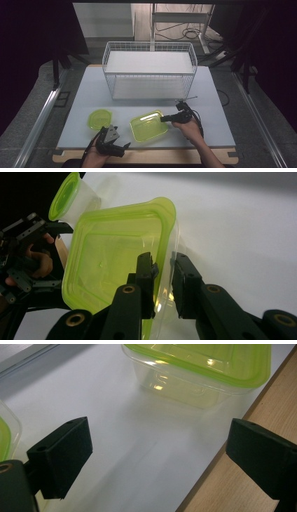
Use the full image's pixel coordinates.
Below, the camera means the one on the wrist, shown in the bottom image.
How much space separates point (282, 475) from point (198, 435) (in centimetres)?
7.6

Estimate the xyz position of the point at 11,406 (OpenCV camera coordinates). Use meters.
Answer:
(-0.150, -0.024, 0.165)

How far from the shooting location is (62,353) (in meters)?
0.206

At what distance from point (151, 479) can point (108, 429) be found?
62 mm

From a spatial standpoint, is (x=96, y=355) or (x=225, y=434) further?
(x=96, y=355)

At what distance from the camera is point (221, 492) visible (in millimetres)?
128

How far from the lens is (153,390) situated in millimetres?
165

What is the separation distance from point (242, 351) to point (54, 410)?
0.231 m

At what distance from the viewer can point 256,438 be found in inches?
2.92

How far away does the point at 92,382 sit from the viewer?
176 mm

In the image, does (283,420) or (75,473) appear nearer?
(75,473)

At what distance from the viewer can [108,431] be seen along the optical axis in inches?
5.66

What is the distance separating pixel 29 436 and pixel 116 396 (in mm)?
92

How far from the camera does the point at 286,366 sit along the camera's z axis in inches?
7.65

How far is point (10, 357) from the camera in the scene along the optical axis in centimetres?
18.3

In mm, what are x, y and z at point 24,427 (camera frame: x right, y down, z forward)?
(-124, 0, 151)

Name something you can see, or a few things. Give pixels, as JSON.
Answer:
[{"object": "tub", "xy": [202, 372]}]

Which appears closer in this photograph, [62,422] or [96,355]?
[62,422]
